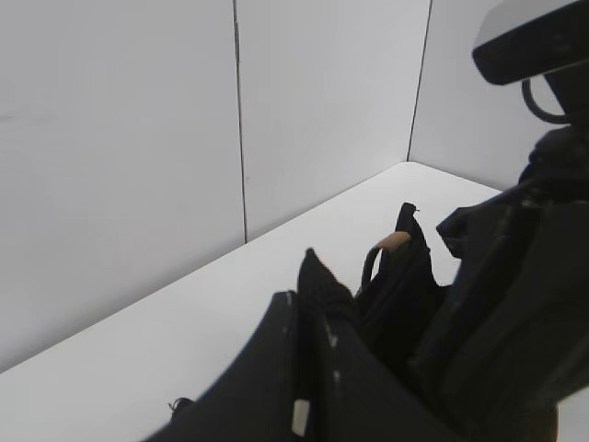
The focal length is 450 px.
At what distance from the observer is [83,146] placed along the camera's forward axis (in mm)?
417

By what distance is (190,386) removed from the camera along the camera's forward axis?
41.8 centimetres

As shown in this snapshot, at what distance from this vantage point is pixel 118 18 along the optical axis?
15.70 inches

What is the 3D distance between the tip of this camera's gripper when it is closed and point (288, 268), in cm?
45.1

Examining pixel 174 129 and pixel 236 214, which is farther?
pixel 236 214

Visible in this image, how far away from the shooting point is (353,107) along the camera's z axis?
69.4cm

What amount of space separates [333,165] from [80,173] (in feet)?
1.28

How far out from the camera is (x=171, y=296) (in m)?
0.52

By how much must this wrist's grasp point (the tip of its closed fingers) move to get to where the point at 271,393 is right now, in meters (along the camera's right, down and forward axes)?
(-0.006, -0.001, -0.047)

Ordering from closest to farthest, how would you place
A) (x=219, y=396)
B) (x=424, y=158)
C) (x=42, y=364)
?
(x=219, y=396) < (x=42, y=364) < (x=424, y=158)

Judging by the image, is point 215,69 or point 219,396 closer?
point 219,396

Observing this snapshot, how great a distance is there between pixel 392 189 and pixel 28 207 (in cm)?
53.6

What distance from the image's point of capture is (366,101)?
715 mm

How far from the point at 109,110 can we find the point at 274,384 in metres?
0.40

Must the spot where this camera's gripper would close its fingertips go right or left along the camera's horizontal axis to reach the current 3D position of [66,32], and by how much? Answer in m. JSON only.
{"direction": "left", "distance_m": 0.188}

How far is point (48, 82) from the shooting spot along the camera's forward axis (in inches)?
14.81

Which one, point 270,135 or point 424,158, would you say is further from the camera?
point 424,158

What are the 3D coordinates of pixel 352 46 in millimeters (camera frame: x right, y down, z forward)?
(81, -224, 640)

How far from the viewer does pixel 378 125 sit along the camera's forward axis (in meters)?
0.76

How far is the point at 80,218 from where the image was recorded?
442mm

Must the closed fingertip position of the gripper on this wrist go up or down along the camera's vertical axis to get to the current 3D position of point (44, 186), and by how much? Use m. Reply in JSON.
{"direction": "up", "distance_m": 0.049}

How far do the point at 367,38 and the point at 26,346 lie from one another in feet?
1.87

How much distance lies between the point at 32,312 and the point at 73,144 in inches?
6.76

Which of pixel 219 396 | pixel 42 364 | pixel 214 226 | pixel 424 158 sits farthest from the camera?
pixel 424 158

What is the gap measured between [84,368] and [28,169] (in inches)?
7.54

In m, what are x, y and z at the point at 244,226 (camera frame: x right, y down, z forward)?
(-0.069, 0.028, 0.615)

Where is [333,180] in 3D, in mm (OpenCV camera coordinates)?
(63, -41, 728)
